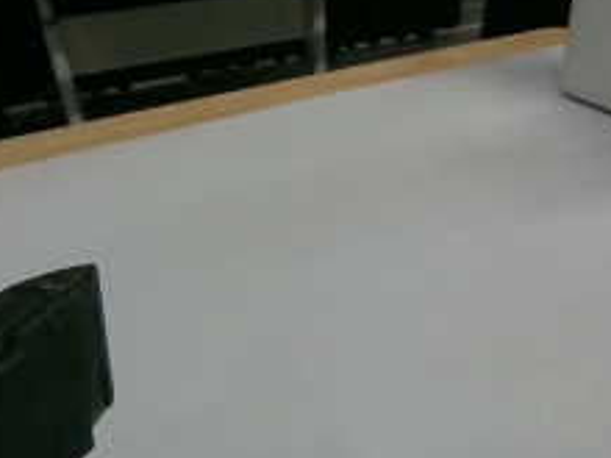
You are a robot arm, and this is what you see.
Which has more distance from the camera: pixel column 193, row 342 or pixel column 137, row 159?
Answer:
pixel column 137, row 159
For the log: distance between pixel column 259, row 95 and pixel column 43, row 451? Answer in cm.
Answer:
48.7 cm
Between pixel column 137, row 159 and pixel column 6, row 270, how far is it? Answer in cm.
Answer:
12.3 cm
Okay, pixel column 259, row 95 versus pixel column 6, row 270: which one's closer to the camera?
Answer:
pixel column 6, row 270
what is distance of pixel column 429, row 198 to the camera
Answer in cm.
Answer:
35.0 cm
